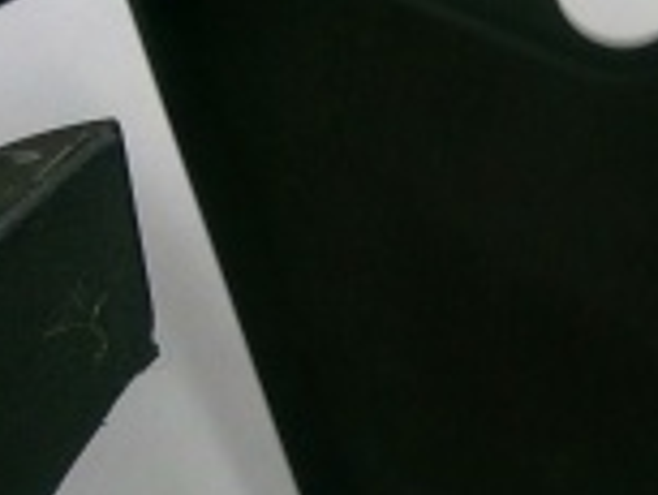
Query: Can you tell how far the case at pixel (531, 299) is from the camera? Answer in millimeters. Answer in JSON.
Result: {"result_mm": 129}
Query: Find the depth of the surface at (488, 109). Answer in millimeters. Answer in JSON.
Result: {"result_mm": 118}
Query: the camera and the surface at (548, 6) less than 200 mm apart? Answer in JSON.
Result: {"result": true}
Query: Depth of the surface at (212, 303) from the viewer? Answer in millimeters. Answer in JSON.
Result: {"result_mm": 302}
Query: How far from the camera would you say the surface at (161, 178) is? Answer in millimeters. Answer in JSON.
Result: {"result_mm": 345}
